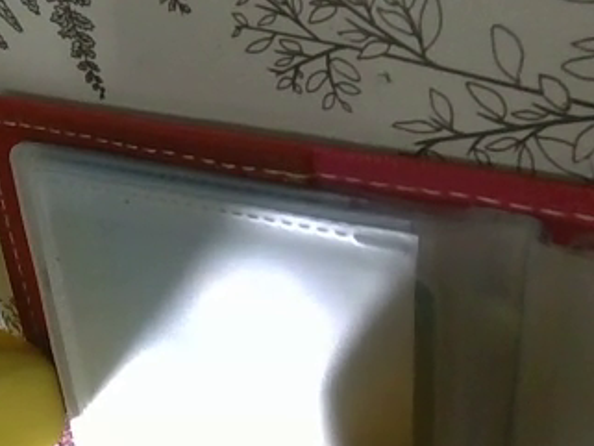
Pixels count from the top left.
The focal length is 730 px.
how about the point at [578, 415], is it farther than 1.4 inches from the camera
Answer in JSON. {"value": true}
how far apart the point at [356, 30] and the point at [578, 415]
Use inches. Roughly is fine. Answer in JSON. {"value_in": 2}
I need to know which of the point at [8, 248] and the point at [396, 271] is farther from the camera. Answer in JSON. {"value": "point at [8, 248]"}
Camera distance of the point at [189, 206] in inches? Roughly is fine. Answer in JSON. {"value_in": 4}
Tell me the distance between the camera and the point at [356, 30]. Use inches. Roughly is fine. Answer in JSON. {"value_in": 3}
Is the point at [417, 298] nearer than 2 inches to the camera or not? Answer in JSON. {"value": false}
Give me the depth of the point at [256, 324]. Use inches. Roughly is fine. Answer in JSON. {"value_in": 4}
